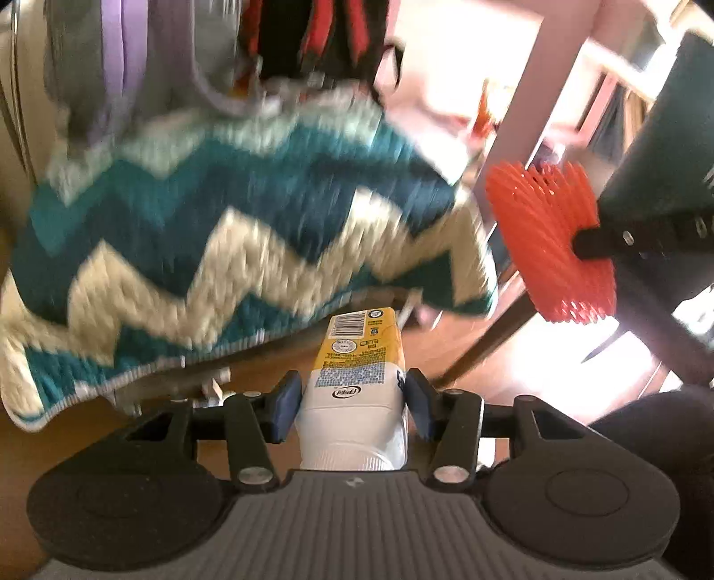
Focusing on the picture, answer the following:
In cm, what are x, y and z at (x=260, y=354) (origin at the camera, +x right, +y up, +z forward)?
(-15.5, -9.4, 53.2)

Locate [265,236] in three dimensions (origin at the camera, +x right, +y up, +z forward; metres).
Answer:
(-0.087, 0.059, 0.318)

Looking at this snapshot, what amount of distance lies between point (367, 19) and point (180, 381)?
2.416 ft

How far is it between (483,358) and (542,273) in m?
0.448

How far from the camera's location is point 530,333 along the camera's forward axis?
2.645ft

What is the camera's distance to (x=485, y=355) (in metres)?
0.552

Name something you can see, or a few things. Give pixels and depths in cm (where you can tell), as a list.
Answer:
- drink carton (357, 370)
- zigzag blanket (223, 250): 30.4 cm

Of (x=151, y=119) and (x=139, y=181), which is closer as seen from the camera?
(x=139, y=181)

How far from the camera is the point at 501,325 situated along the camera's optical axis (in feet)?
1.597

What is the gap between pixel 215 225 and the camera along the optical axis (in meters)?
0.313

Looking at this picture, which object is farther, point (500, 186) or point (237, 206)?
point (237, 206)

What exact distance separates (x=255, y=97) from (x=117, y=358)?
1.450 ft

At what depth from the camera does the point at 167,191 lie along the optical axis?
0.335 m

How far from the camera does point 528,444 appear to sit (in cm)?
6.4

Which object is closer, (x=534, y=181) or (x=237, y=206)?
(x=534, y=181)

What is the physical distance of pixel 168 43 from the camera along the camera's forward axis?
0.287 m

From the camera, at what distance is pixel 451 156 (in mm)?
675

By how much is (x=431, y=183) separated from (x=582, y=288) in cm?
30.8
